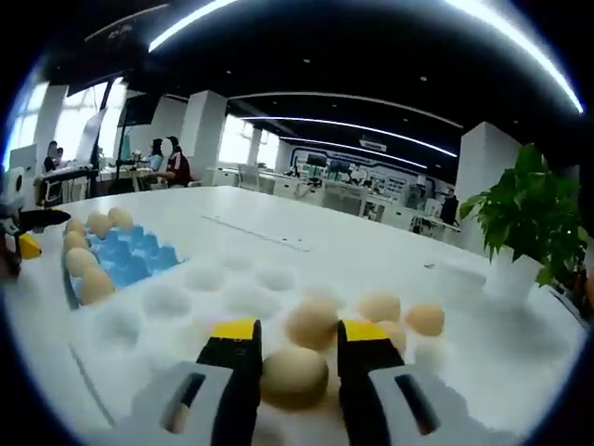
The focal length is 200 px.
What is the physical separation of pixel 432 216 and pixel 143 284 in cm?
327.3

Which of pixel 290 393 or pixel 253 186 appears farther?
pixel 253 186

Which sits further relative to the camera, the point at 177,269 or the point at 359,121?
the point at 359,121

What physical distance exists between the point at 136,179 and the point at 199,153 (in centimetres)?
245.9

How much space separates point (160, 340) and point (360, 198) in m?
1.894

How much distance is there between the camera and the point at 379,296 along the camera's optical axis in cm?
16.5

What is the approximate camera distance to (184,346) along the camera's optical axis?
3.59 inches

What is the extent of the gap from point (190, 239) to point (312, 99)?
4389 mm

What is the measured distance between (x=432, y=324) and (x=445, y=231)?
2.995m

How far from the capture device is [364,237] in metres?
0.571

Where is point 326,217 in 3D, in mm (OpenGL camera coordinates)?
(100, 48, -748)

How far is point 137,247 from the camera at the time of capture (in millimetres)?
190

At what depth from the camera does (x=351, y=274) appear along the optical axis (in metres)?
0.314

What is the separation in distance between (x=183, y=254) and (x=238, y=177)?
3.131 m

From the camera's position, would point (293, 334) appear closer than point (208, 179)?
Yes

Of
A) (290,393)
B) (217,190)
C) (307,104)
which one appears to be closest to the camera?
(290,393)

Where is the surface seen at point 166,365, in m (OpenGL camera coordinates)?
(-0.077, -0.078, -0.072)

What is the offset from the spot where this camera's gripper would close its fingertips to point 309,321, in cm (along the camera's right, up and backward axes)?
(-0.5, -0.8, 0.3)

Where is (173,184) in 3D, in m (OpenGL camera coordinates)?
(-1.582, 0.573, -2.017)

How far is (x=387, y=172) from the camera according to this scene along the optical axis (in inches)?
215.90

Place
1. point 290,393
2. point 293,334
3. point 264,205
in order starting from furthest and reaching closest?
1. point 264,205
2. point 293,334
3. point 290,393

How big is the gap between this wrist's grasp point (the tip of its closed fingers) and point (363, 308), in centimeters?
5.8

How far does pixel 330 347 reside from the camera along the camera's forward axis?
0.117 metres

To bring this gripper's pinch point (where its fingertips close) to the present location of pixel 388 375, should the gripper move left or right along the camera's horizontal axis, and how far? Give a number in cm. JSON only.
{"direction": "right", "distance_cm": 2.1}

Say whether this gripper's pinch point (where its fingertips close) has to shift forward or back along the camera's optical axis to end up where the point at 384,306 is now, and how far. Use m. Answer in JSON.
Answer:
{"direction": "forward", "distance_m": 0.023}

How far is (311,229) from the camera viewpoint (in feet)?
1.762

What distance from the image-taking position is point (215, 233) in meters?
0.374
